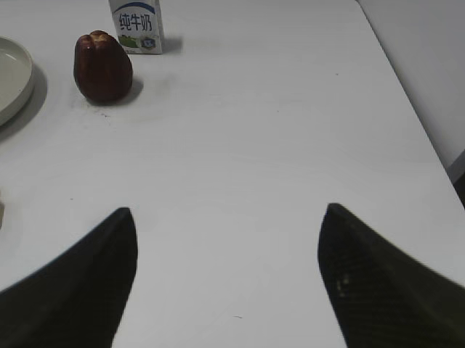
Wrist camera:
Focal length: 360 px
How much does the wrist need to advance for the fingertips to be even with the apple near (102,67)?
34.4 centimeters forward.

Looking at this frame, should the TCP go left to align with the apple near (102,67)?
Yep

